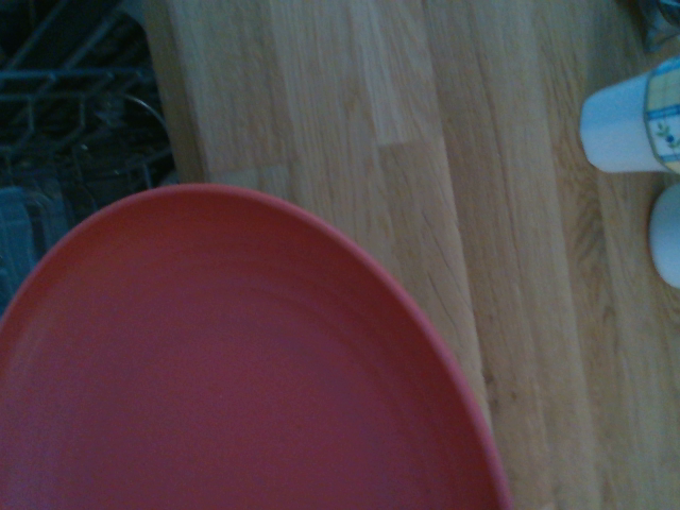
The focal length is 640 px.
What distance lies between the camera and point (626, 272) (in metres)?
0.473

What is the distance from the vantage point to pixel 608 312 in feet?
1.501

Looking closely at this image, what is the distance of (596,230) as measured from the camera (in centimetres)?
45.1

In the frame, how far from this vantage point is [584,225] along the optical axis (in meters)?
0.442
